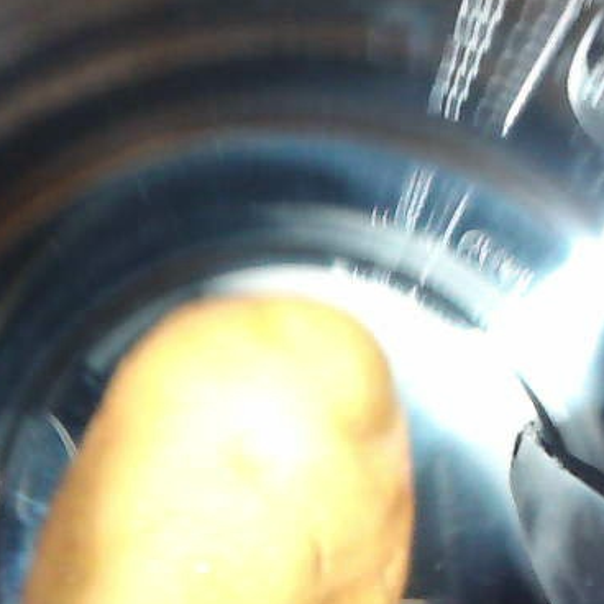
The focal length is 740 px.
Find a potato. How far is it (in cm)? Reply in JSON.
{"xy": [233, 507], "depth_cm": 10.1}
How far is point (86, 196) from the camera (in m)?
0.17
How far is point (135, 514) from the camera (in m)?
0.10
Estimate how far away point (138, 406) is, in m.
0.11
